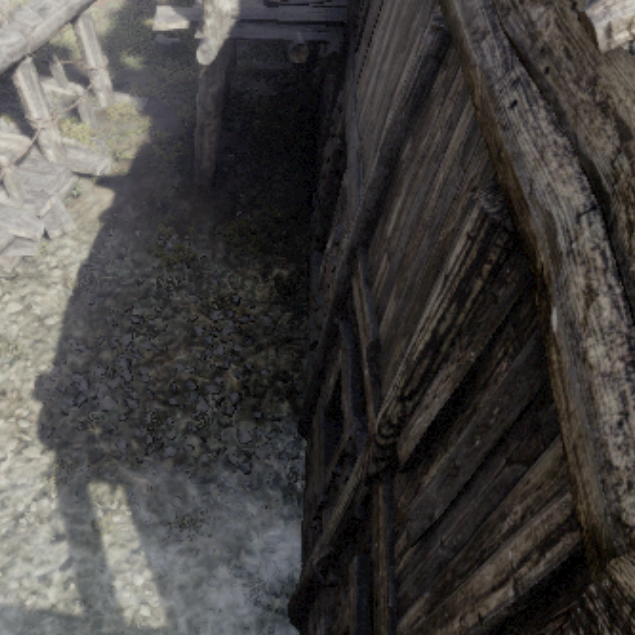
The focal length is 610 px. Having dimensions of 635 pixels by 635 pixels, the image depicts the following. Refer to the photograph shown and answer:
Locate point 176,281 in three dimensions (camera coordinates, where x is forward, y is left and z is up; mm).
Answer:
(10692, 2544, 624)

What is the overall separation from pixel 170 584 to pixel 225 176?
24.3 feet

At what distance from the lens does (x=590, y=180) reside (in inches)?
97.5

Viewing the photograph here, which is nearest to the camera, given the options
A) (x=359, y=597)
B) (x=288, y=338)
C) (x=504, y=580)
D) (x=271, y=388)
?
(x=504, y=580)

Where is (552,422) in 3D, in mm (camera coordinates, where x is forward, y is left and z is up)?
(2447, -876, -410)

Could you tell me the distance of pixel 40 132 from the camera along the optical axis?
34.6 feet

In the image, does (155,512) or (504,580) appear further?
(155,512)

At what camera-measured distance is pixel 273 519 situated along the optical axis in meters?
8.27

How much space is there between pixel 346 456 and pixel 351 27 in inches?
262

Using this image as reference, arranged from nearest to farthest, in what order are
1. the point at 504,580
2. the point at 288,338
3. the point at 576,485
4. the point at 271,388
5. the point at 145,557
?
1. the point at 576,485
2. the point at 504,580
3. the point at 145,557
4. the point at 271,388
5. the point at 288,338

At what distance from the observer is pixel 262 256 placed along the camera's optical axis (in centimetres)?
1127

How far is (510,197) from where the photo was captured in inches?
116

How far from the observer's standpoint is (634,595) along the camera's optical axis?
1.59m

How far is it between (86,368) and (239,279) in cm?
316

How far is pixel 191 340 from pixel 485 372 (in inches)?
293

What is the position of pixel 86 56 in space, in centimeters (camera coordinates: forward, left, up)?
(1200, 461, 515)

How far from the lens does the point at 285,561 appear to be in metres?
7.90

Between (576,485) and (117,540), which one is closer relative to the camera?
(576,485)

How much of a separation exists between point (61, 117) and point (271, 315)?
5993 mm

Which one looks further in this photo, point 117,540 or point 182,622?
point 117,540

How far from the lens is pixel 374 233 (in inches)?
230

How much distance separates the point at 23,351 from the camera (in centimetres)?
938

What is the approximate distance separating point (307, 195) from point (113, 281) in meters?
3.91
